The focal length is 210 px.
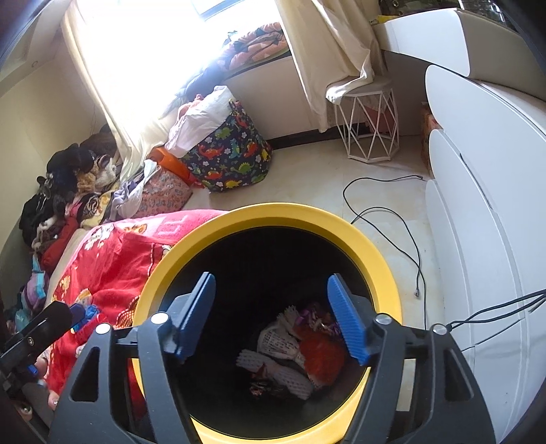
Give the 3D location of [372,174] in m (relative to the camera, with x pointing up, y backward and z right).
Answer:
(0.256, -0.968, 0.515)

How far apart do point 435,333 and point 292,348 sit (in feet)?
1.013

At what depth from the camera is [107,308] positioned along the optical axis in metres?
0.279

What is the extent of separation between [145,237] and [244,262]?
220 millimetres

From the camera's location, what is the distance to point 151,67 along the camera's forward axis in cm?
123.4

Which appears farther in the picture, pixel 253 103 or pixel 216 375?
pixel 253 103

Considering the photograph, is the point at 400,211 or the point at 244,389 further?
the point at 400,211

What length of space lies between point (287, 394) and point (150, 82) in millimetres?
2226

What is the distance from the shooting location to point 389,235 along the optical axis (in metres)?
0.717

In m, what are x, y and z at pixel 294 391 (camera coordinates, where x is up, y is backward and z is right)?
(-0.273, -0.261, 0.037)

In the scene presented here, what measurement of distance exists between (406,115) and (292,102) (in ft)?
2.348

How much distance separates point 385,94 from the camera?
2.443 feet

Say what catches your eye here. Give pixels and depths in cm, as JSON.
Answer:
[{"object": "trash", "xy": [300, 355], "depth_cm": 30.3}, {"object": "fabric basket", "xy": [235, 153], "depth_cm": 113.5}]

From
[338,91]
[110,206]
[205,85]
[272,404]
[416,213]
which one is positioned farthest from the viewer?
[110,206]

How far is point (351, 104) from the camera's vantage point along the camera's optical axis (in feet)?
2.908

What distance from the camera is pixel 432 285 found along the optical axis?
1.708 ft

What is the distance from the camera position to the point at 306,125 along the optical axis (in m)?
1.289

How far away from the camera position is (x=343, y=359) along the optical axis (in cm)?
24.0
